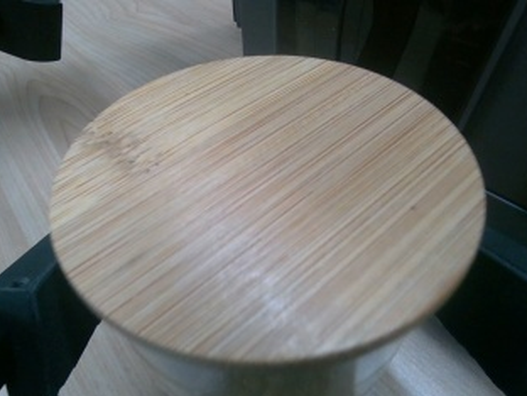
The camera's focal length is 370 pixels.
The width across the round bamboo lid at column 266, row 203 works out to 72 mm.
The round bamboo lid at column 266, row 203 appears at a camera distance of 62 mm.
